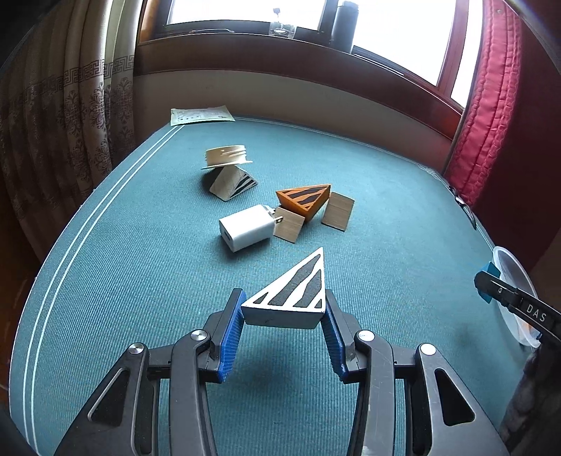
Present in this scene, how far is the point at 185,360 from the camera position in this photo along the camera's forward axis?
0.200 feet

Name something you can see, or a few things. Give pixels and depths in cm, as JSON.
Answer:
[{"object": "white charger", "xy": [245, 228], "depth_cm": 18.1}, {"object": "orange wedge", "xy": [304, 198], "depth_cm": 21.4}, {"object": "green table", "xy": [140, 281], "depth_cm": 14.6}]

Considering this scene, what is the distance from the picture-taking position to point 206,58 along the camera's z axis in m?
0.402

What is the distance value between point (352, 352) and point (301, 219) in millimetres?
153

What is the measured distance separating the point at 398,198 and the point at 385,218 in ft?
0.290

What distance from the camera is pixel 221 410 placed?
0.099 metres

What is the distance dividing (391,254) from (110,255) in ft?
0.974

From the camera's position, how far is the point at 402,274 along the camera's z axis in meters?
0.211

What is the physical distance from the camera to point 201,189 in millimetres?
241

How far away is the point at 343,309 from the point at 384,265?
0.081m

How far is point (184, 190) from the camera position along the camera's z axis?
23.6 centimetres

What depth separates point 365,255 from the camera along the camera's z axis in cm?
21.9

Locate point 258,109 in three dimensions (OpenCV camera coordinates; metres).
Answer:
(-0.060, -0.347, 0.509)

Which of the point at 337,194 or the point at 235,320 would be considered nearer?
the point at 235,320

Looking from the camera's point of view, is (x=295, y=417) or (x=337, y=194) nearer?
(x=295, y=417)

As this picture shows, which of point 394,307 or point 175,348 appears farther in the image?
point 394,307

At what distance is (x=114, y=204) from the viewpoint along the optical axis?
0.641 feet

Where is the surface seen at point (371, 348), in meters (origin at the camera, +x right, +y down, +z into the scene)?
(0.034, 0.042, 0.068)
